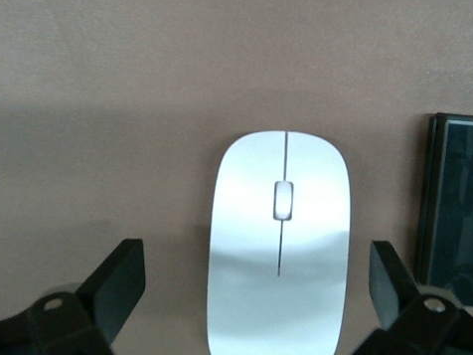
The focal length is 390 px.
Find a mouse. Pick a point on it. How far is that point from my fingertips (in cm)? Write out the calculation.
Where the fingertips would meet: at (257, 266), depth ≈ 16.4 cm
Mouse: at (278, 226), depth ≈ 15.0 cm
Ahead = object depth - fingertip depth = 15.0 - 16.4 = -1.4 cm
Right of the fingertips ≈ 0.9 cm
Down from the fingertips ≈ -2.1 cm
Total distance = sqrt(ahead^2 + right^2 + down^2) = sqrt((-1.4)^2 + 0.9^2 + (-2.1)^2) = 2.7 cm
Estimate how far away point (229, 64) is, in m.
0.170
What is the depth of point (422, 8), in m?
0.170
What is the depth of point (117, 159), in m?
0.172
